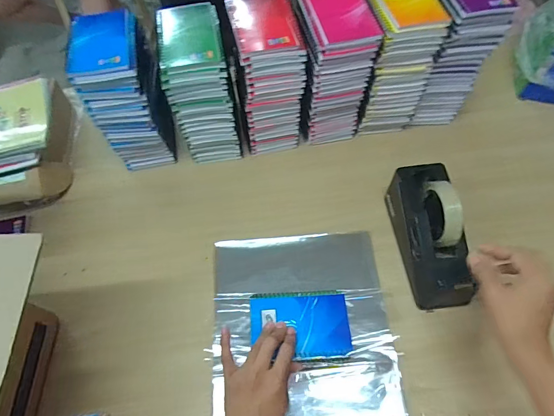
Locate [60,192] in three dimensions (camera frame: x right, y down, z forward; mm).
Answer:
(-403, -29, 668)

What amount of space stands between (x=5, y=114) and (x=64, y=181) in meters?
0.16

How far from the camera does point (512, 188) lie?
0.66 meters

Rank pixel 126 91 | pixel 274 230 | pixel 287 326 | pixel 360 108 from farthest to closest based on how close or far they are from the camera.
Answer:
pixel 274 230 → pixel 360 108 → pixel 126 91 → pixel 287 326

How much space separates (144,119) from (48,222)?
0.28 m

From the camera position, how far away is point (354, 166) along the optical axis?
0.89 m

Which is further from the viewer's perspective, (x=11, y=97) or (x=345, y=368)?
(x=11, y=97)

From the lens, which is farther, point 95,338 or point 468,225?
point 468,225

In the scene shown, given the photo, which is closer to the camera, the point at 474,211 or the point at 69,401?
the point at 69,401

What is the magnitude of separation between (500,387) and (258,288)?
358 millimetres

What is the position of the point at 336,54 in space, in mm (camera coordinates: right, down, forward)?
(86, -221, 524)

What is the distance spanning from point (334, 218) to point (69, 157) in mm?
605

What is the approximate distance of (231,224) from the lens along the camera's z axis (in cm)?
83.4

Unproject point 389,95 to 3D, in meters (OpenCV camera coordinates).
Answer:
(0.197, -0.197, 0.639)

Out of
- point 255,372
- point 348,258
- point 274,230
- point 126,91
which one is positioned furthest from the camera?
point 274,230

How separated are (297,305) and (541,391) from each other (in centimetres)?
27.2

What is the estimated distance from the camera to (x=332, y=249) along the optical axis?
59.7cm

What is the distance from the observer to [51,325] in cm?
53.9

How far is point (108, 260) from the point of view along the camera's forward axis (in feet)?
2.10

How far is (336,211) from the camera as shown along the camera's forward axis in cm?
90.4

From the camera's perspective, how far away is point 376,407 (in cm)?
49.0

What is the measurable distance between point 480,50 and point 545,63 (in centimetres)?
21.9

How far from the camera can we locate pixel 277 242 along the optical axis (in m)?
0.62
